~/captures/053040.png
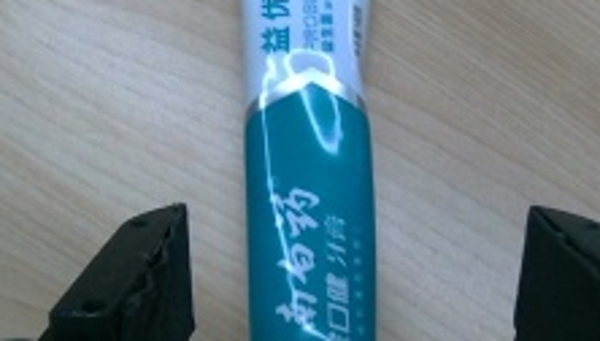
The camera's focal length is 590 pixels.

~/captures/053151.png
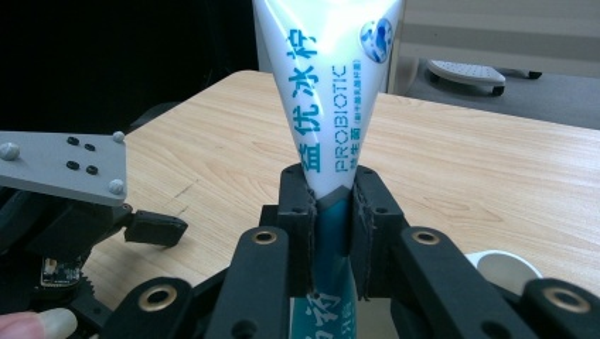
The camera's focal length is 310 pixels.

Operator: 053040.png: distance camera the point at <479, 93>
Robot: 18.3 centimetres
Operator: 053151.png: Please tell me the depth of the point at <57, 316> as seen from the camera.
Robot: 12.4 centimetres
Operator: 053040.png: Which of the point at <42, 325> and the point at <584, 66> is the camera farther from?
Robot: the point at <584, 66>
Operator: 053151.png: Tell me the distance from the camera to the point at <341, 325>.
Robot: 9.8 centimetres
